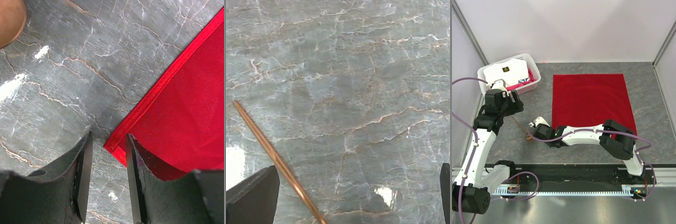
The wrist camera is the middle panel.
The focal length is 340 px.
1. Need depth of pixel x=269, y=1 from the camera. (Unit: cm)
About 35.0 centimeters
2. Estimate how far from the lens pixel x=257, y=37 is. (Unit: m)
About 0.344 meters
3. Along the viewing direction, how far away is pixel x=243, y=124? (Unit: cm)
About 33.2 centimeters
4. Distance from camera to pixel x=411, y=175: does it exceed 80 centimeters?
No
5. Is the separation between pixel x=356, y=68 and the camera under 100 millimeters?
No
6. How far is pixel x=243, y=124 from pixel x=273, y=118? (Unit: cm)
About 2.8 centimeters
